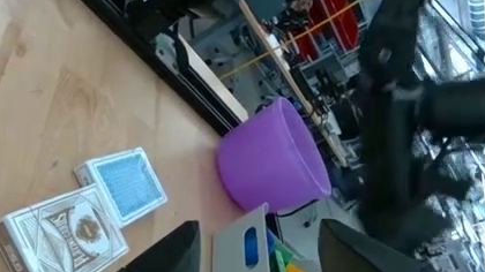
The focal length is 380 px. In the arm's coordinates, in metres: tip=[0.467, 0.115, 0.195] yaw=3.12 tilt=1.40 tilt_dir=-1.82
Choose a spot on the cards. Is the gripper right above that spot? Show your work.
Cards: pixel (92, 214)
Where the gripper would land: below the image
Gap right in the image ≈ 0.033 m
Gap up in the image ≈ 0.139 m
Image right, in the arm's axes = (cos(yaw), sin(yaw)) = (cos(3.12), sin(3.12)) = (-1.000, 0.022)
Image up, in the arm's axes = (-sin(yaw), cos(yaw)) = (-0.022, -1.000)
Move = gap right × image right + gap up × image up = 0.033 × (-1.000, 0.022) + 0.139 × (-0.022, -1.000) = (-0.036, -0.138) m
Target = tip + move = (0.467, 0.115) + (-0.036, -0.138) = (0.431, -0.023) m
Length of the move = √((-0.036)² + (-0.138)²) = 0.143 m
Lined up (within 0.02 m)? 0.143 ≥ 0.02, so no
